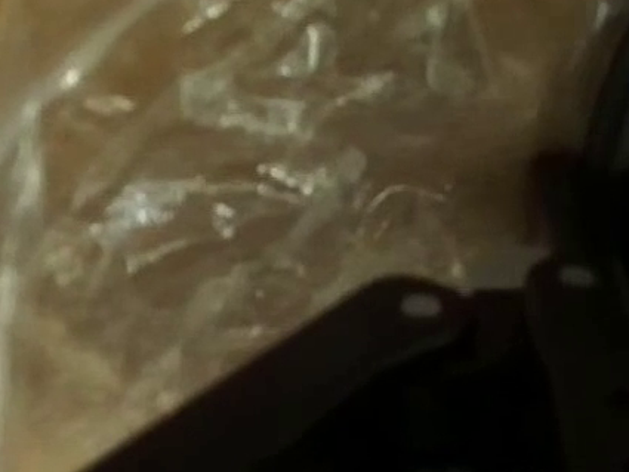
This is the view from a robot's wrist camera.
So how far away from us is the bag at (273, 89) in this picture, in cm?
15.2
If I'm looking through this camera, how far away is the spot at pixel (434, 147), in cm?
16.1
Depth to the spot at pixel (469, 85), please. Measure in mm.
155
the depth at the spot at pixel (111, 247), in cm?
16.3
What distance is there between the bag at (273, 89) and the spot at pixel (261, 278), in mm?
32
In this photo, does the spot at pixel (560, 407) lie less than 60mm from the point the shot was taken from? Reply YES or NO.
NO.
